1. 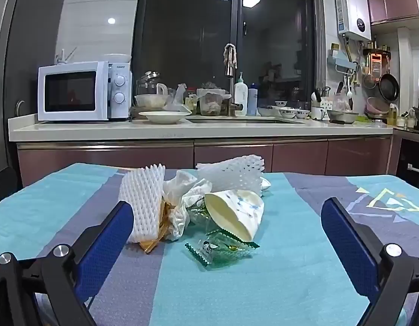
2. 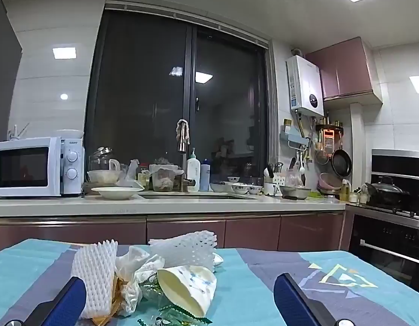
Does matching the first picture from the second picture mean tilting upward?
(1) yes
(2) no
(2) no
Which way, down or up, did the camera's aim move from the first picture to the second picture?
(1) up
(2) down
(1) up
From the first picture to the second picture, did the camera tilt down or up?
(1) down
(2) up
(2) up
